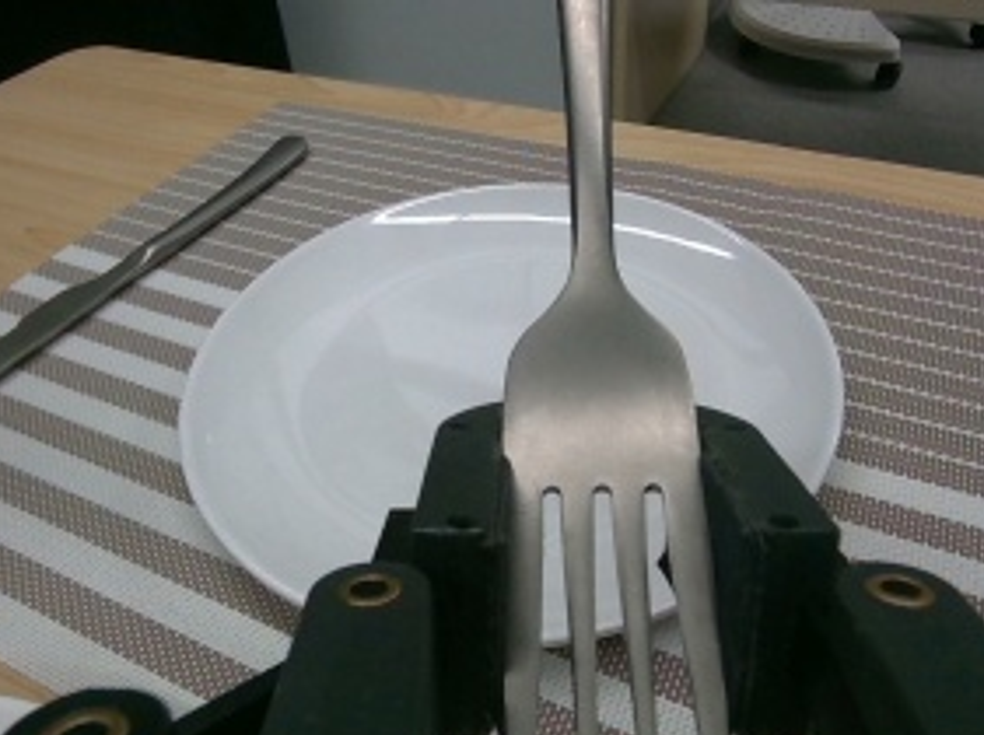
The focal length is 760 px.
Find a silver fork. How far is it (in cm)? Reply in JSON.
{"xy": [597, 390], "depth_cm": 10.2}
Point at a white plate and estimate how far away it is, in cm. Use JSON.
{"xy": [355, 348], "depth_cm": 26.5}
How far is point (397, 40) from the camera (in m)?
1.563
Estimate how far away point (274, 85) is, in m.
0.437
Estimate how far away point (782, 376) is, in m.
0.232
